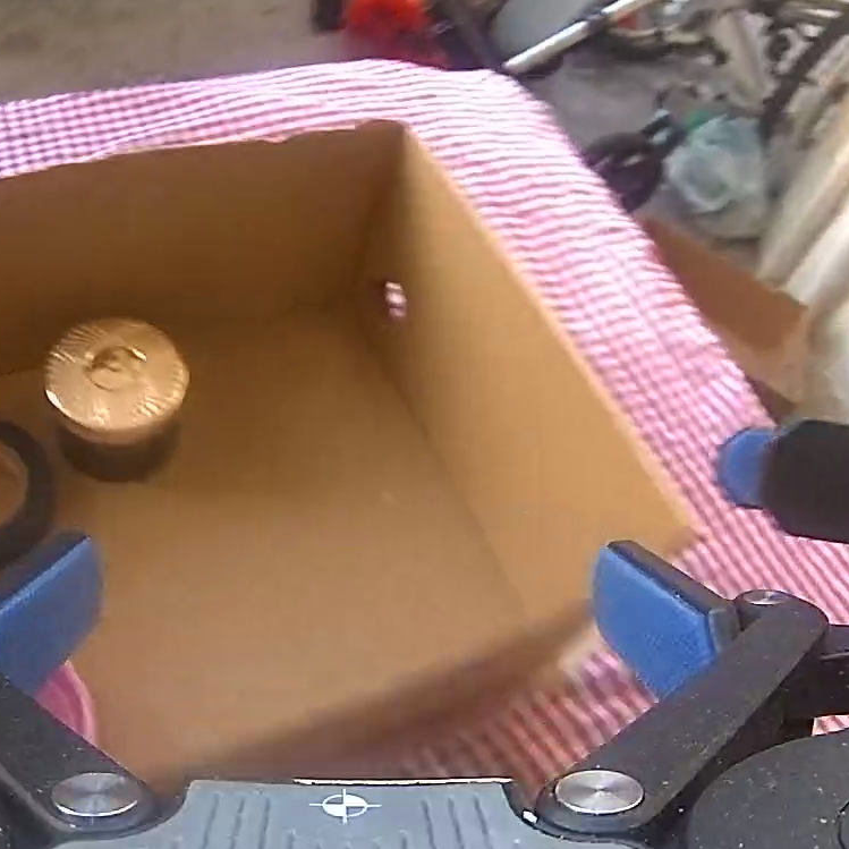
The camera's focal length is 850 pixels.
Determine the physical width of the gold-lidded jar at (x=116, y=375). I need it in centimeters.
5.2
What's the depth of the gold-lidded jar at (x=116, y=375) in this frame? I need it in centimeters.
31.8
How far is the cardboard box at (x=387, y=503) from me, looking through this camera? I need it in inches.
14.0
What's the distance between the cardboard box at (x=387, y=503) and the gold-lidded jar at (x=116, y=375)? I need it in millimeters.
125
